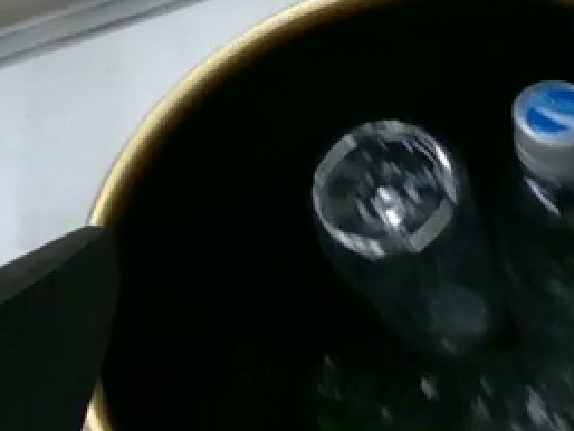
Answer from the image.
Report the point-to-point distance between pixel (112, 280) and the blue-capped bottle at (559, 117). 0.204 m
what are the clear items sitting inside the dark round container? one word Bottles
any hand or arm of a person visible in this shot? No, there's no person's hand or arm in view.
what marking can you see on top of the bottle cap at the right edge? It has a blue top with a lighter streak across it.
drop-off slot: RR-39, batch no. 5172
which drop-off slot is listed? The drop-off slot is RR-39.
